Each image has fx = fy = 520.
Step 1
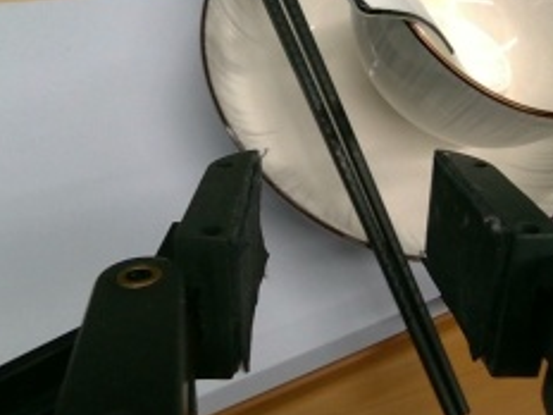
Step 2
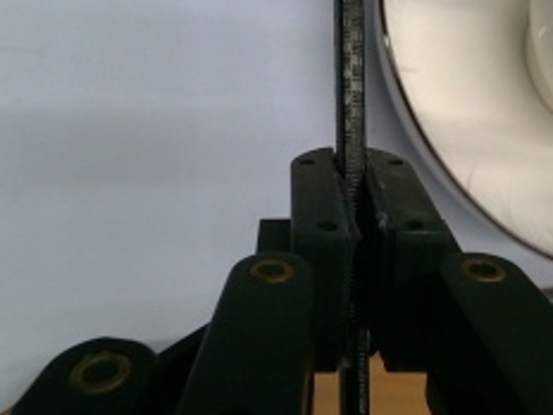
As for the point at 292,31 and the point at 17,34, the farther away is the point at 292,31.
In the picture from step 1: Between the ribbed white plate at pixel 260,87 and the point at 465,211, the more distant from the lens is the ribbed white plate at pixel 260,87.
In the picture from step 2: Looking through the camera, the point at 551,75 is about 18cm away.
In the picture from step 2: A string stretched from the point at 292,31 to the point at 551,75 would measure 10cm.
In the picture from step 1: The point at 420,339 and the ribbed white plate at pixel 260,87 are 12cm apart.
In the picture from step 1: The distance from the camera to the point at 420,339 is 17cm.
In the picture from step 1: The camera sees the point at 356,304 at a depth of 21cm.
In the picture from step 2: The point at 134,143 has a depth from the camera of 16cm.
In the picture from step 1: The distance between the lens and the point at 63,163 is 20cm.
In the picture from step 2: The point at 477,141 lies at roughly 20cm from the camera.
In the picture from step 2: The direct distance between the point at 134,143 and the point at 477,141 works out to 13cm.
